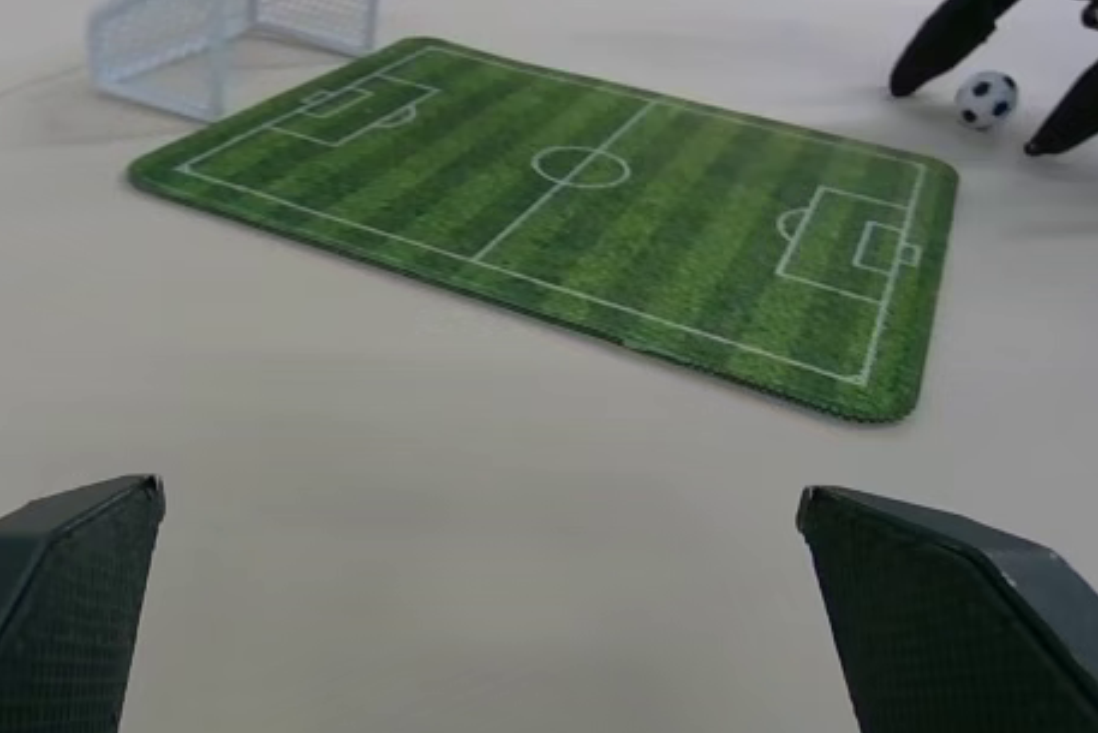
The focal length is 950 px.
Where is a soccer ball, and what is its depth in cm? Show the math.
Pixel: (988, 97)
Opposite edges: (957, 100), (1017, 100)
Span in the image = 1017 - 957 = 60 px
Physical span ≈ 2.3 cm
Depth = focal length × physical span / span in the image = 950 × 2.3 / 60 = 36.4 cm
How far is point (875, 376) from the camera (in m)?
0.228
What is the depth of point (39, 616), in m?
0.070
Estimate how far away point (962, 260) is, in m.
0.286
